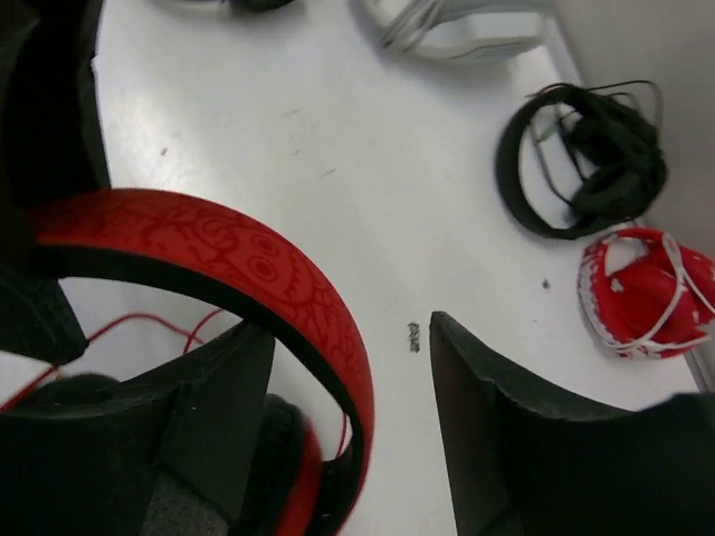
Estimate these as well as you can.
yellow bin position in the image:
Not in view
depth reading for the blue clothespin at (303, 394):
Not in view
